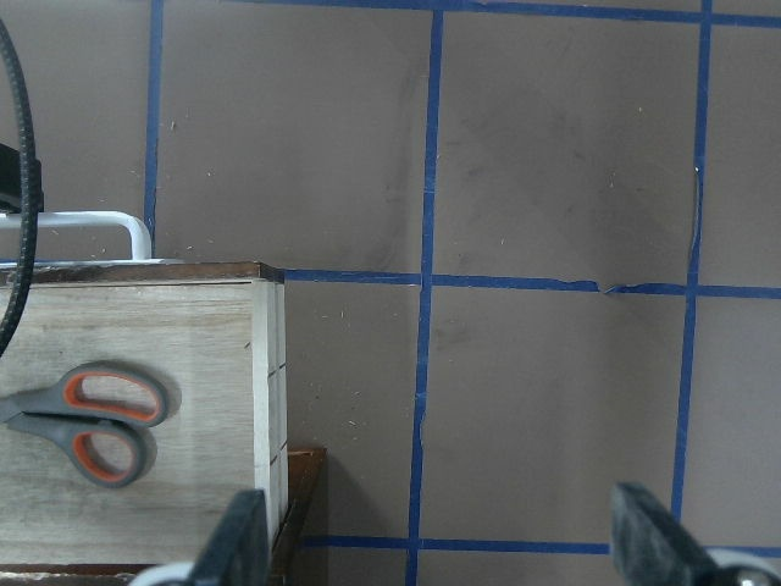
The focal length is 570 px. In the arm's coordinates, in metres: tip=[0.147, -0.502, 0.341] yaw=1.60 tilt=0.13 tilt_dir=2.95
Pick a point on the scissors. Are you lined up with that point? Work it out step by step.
Scissors: at (57, 414)
Where the gripper would land: (400, 367)
Gap right in the picture ~ -0.226 m
Gap up in the picture ~ -0.009 m
Picture right, in the arm's axes = (cos(yaw), sin(yaw)) = (cos(1.60), sin(1.60)) = (-0.029, 1.000)
Picture up, in the arm's axes = (-sin(yaw), cos(yaw)) = (-1.000, -0.029)
Move = gap right * picture right + gap up * picture up = -0.226 * (-0.029, 1.000) + (-0.009) * (-1.000, -0.029) = (0.016, -0.226) m
New position = tip + move = (0.147, -0.502) + (0.016, -0.226) = (0.163, -0.728) m
Distance to move = sqrt(0.016**2 + (-0.226)**2) = 0.227 m
Lined up (within 0.02 m)? 0.227 >= 0.02, so no
